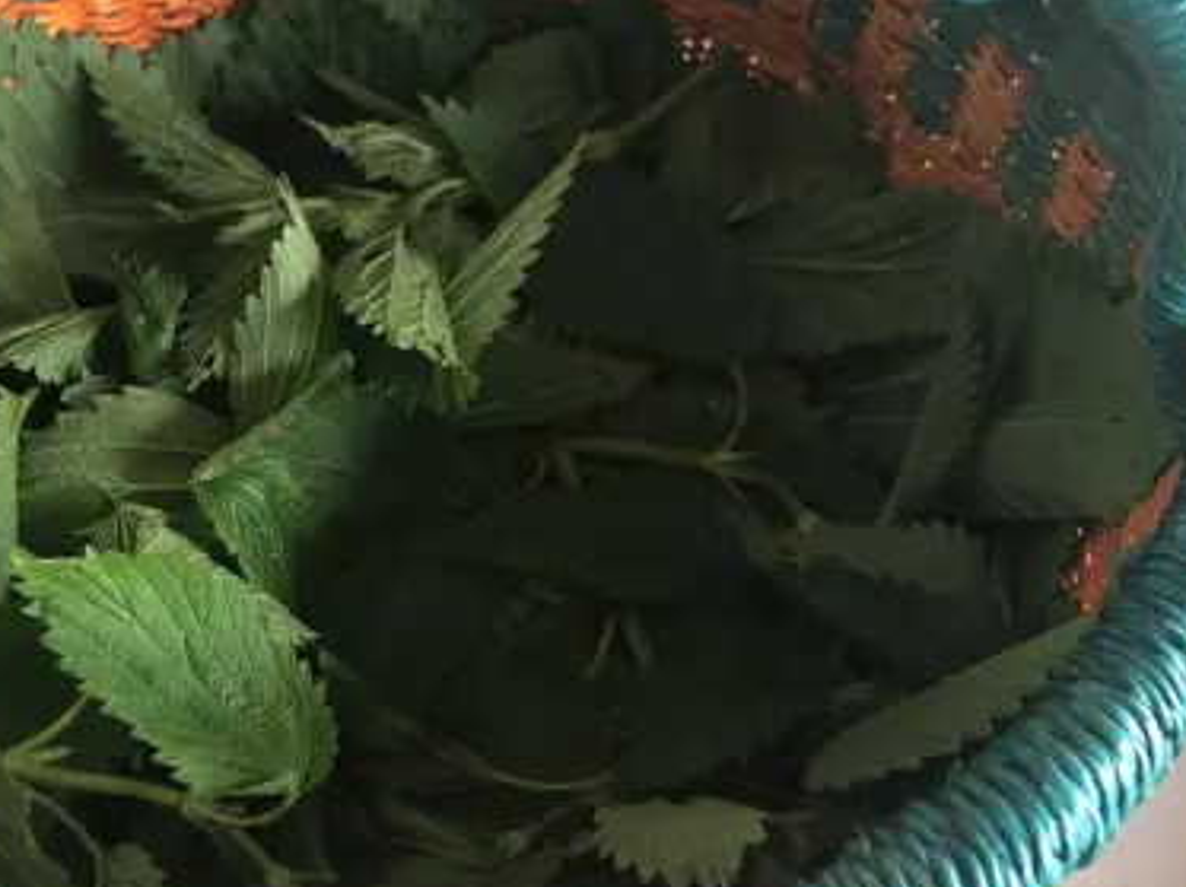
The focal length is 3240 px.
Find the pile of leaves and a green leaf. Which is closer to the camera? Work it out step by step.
Pile of leaves: pixel (392, 472), depth: about 54.7 cm
Green leaf: pixel (189, 666), depth: about 48.3 cm
Comparison: 48.3 < 54.7
Closer to the camera: green leaf
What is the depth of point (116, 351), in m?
0.57
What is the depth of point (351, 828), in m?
0.52
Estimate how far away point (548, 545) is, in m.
0.54
